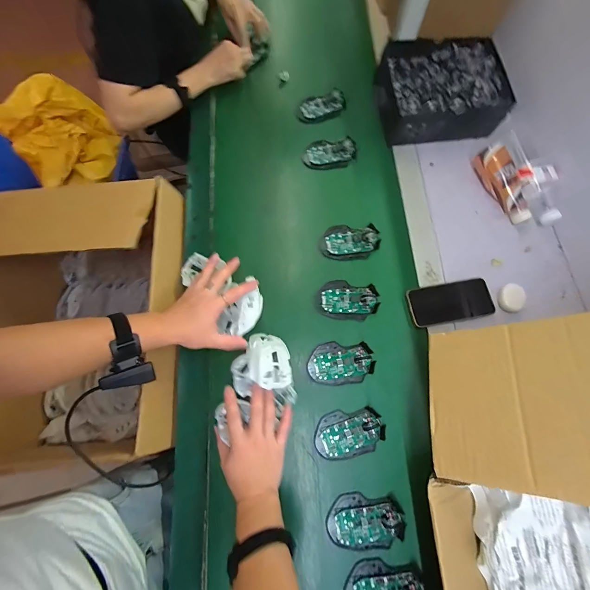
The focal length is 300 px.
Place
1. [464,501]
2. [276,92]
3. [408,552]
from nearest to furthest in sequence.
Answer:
1. [464,501]
2. [408,552]
3. [276,92]

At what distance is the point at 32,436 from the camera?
2.180ft

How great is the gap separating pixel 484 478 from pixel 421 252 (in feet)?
1.285

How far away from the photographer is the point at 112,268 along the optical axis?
76.5 centimetres

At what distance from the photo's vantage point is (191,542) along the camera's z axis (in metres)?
0.467

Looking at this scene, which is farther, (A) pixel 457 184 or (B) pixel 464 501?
(A) pixel 457 184

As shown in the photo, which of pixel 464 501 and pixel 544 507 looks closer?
pixel 544 507

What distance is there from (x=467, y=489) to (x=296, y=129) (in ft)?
2.414

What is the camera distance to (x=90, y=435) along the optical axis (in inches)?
26.07

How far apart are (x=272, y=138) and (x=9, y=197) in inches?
21.84

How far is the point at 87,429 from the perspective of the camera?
26.15 inches

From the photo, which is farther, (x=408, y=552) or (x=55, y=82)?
(x=55, y=82)

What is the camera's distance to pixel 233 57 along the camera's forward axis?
0.640m

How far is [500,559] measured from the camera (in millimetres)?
355

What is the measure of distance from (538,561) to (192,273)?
2.077 ft

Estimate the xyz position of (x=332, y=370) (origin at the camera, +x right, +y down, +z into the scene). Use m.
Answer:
(0.066, 0.132, 0.523)

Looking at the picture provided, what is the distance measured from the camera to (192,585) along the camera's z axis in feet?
1.471

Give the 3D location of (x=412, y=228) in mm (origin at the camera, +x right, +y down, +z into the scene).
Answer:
(240, -136, 612)

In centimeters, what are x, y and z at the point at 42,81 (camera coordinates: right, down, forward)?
(-84.5, -71.6, 100.7)

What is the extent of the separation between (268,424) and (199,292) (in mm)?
236

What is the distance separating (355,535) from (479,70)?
894 mm

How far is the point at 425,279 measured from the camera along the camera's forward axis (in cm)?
57.0

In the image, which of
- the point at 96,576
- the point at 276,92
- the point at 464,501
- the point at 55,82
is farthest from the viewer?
the point at 55,82
